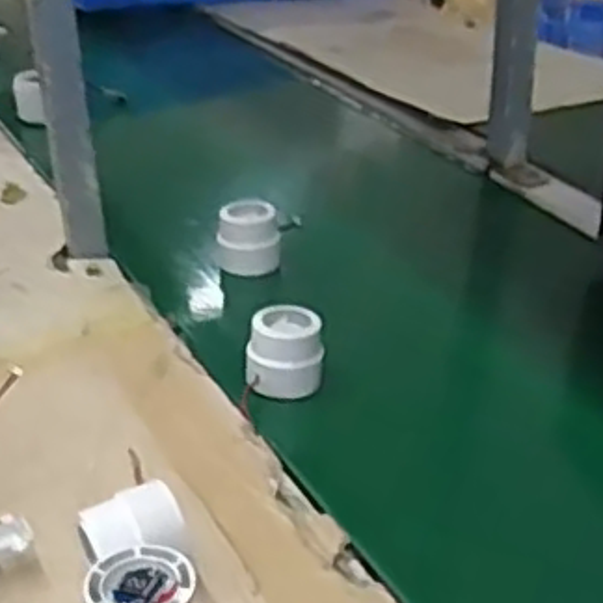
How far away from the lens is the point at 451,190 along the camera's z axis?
3.807 ft

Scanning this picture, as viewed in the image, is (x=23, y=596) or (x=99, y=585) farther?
(x=23, y=596)

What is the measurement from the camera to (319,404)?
126.8cm

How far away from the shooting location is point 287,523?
1.955ft

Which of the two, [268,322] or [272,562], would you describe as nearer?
[272,562]

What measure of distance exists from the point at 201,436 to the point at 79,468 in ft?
0.263

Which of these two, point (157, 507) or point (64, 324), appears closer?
point (157, 507)

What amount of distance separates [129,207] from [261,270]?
49.7cm

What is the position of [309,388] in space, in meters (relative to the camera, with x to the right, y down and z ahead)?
(0.006, 0.061, 0.740)

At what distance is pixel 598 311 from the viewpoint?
926mm

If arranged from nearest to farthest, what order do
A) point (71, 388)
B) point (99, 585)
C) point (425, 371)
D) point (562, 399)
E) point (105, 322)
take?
point (99, 585) < point (71, 388) < point (105, 322) < point (562, 399) < point (425, 371)

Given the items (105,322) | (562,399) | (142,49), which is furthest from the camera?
(142,49)

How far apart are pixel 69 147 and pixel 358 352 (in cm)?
50.9

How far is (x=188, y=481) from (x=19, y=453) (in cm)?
11.7

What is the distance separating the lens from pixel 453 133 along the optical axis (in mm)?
1172

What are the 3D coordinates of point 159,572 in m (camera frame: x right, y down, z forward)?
(-0.070, 0.133, 0.504)

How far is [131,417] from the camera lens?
0.693 metres

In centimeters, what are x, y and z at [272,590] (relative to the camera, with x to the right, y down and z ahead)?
(-1.5, 15.4, 55.0)

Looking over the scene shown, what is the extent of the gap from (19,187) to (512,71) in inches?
19.10

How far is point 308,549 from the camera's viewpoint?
1.894 feet

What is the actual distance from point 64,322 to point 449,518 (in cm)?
56.0

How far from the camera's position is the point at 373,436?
1236 millimetres

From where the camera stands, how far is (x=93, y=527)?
533 millimetres
